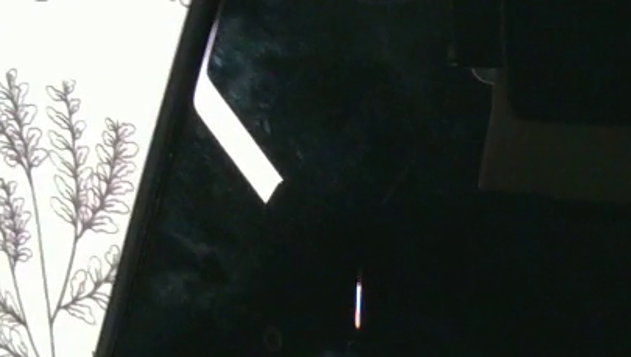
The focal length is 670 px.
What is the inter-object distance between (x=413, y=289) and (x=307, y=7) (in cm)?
4.3

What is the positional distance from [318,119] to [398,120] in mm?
12

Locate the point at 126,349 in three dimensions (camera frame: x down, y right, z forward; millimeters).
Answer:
(29, -32, 117)

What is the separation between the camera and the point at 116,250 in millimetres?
114

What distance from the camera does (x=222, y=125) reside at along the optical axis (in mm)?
103

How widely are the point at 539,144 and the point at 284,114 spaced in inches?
1.43

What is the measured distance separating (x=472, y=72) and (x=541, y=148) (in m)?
0.014

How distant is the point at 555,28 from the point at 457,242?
0.032 meters

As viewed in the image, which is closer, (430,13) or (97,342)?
(430,13)

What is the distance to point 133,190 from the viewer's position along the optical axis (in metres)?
0.110

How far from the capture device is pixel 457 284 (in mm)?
95

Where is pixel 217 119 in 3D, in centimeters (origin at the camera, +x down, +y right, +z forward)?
(-0.9, -1.4, 10.3)

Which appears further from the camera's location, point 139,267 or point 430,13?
point 139,267

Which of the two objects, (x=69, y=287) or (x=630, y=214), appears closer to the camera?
(x=630, y=214)

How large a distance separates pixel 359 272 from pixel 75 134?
0.164 feet

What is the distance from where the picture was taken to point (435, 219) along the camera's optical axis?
0.307ft

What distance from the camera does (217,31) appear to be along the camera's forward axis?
0.327 ft

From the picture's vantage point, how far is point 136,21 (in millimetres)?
104

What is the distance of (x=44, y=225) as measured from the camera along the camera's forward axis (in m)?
0.118

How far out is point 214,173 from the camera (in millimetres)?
105

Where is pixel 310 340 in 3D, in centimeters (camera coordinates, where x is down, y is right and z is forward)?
(2.5, 0.0, 10.5)
